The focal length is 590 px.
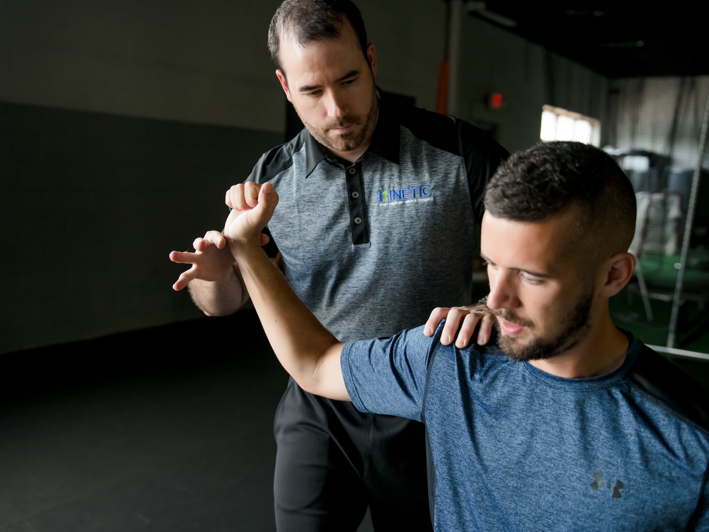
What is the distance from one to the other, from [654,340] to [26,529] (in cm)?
460

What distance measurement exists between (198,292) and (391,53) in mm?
5431

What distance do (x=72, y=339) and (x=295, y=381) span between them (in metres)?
3.03

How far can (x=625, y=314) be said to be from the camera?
5.75 m

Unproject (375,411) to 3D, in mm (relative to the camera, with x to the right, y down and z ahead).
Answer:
(42, 292, 1182)

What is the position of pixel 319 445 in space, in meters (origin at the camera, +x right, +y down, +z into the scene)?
(-0.08, 0.40, 1.34)

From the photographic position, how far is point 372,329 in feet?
4.58

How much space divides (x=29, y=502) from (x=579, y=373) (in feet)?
7.28

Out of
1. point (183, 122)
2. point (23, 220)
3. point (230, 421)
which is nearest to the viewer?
point (230, 421)

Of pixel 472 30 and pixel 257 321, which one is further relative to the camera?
pixel 472 30

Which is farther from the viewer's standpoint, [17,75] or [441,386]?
[17,75]

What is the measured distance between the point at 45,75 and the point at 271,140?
1876 mm

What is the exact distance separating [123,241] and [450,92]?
4.45 metres

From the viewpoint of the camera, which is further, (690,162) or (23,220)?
(690,162)

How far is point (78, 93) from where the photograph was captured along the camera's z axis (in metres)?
3.78

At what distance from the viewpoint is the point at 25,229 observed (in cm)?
360

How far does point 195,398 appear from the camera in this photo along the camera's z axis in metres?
3.27

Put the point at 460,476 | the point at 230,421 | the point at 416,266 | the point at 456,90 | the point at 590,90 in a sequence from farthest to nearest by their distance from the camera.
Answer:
1. the point at 590,90
2. the point at 456,90
3. the point at 230,421
4. the point at 416,266
5. the point at 460,476

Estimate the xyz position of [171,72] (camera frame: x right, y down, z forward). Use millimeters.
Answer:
(-1311, -1381, 4270)

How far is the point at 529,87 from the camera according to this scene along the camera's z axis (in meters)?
8.97

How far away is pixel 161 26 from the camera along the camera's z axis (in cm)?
416

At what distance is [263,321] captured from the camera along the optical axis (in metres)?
1.16

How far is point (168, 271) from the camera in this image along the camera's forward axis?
4.48 metres
